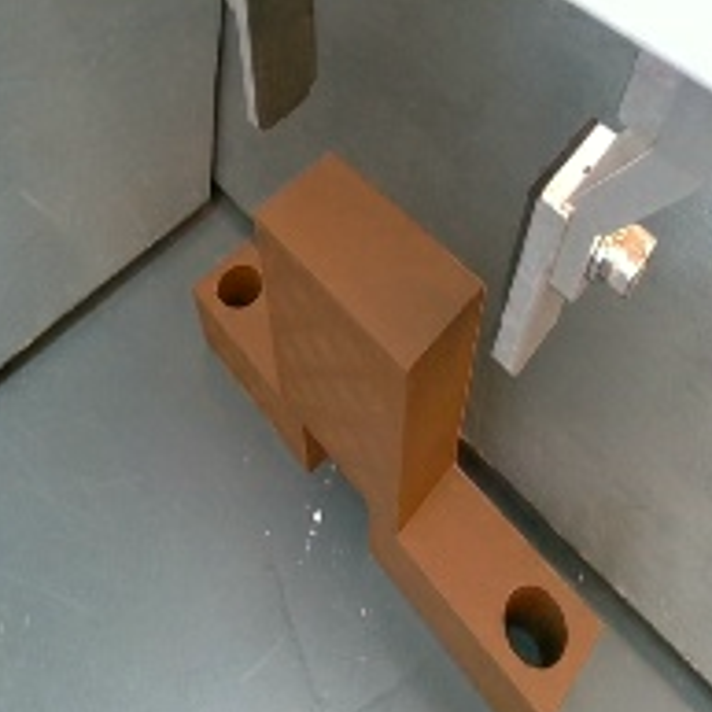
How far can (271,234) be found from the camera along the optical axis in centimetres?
16.1

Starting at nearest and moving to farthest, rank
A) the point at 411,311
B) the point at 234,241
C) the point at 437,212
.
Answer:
the point at 411,311 → the point at 437,212 → the point at 234,241

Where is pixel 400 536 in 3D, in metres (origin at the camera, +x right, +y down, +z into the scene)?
(0.015, 0.044, 0.193)

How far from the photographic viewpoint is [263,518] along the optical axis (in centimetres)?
23.0

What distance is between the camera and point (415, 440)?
16.5 centimetres

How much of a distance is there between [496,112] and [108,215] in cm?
18.5

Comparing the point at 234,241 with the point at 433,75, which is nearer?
the point at 433,75

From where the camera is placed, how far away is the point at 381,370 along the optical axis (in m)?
0.147

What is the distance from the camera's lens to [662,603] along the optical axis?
198mm

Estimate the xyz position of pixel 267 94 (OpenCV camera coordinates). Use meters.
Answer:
(-0.026, -0.058, 0.166)

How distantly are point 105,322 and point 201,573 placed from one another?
4.38 inches

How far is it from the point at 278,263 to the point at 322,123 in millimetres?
124

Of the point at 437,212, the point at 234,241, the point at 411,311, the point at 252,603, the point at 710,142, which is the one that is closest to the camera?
the point at 710,142

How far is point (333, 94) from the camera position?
26.9 centimetres

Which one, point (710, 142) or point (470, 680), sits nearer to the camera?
point (710, 142)

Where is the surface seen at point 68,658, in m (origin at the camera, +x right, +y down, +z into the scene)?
(-0.102, 0.080, 0.205)

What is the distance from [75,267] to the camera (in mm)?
270

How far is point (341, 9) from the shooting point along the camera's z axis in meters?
0.267

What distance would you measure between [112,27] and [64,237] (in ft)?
0.267

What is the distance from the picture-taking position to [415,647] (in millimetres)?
207

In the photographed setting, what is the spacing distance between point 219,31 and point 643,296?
234mm

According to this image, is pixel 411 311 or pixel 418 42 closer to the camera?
pixel 411 311

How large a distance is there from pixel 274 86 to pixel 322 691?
0.491 ft
